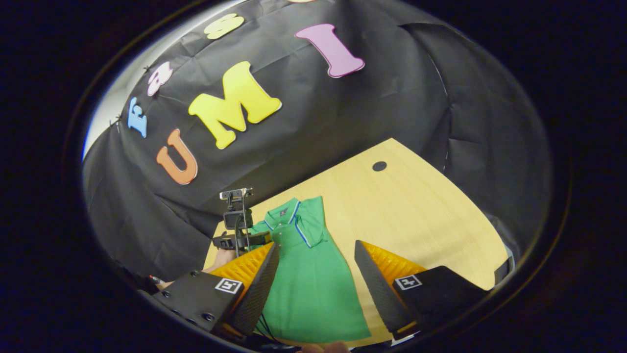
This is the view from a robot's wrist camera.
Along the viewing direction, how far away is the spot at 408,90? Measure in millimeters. Depth: 467 millimeters.
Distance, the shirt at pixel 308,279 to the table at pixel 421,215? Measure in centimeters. roughly 33.7 centimeters
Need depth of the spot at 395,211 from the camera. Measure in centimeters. Somewhere near 36.9 centimeters.
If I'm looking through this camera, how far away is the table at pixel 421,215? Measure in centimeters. It's 31.4 centimeters away.
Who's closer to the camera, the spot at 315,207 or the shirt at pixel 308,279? The shirt at pixel 308,279.
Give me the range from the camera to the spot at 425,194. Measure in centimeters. That's 34.7 centimeters.
